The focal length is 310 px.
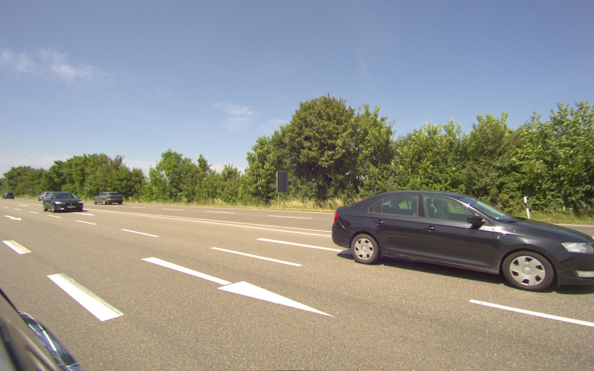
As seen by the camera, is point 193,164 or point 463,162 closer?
point 463,162

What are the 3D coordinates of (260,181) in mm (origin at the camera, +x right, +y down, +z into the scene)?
(-3060, -291, 29144)

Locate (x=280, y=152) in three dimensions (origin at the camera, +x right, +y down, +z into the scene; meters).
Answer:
(-1.16, -2.94, 29.38)

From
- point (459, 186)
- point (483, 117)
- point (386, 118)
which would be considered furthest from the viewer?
point (386, 118)

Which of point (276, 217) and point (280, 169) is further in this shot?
point (280, 169)

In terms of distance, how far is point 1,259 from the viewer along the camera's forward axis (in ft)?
22.5

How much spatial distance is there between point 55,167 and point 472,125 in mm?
91570

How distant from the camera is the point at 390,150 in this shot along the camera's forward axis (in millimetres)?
24283

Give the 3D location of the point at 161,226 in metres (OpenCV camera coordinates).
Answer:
(-5.53, 1.73, 13.00)

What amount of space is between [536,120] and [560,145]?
2521mm

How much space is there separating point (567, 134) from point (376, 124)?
447 inches

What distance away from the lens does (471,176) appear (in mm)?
17793

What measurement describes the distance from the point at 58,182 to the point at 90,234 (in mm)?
79892

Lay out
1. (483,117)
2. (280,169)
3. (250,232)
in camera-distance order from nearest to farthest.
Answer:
(250,232), (483,117), (280,169)

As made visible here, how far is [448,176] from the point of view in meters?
19.2

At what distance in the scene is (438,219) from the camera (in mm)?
5299

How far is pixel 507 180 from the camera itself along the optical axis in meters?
17.1

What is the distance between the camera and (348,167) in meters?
23.7

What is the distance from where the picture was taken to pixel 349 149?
22905 millimetres

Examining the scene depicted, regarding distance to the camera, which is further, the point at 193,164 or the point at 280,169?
the point at 193,164

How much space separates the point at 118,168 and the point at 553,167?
5516 centimetres

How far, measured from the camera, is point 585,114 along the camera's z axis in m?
16.2

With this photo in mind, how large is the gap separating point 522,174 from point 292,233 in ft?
46.9
